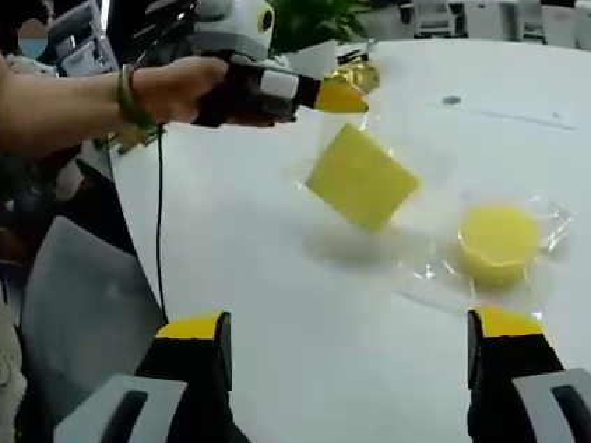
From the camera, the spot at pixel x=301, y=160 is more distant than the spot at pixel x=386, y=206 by 22.8 cm.
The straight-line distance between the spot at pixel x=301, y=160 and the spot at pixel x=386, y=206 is 25.9 cm.
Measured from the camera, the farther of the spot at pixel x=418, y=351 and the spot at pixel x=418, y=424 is the spot at pixel x=418, y=351.
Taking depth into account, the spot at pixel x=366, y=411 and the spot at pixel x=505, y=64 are 80.4 cm apart.
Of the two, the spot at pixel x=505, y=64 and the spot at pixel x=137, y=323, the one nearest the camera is the spot at pixel x=137, y=323.
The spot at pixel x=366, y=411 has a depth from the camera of 18.9 cm.
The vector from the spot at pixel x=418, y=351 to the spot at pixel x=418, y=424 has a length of 6.3 cm.
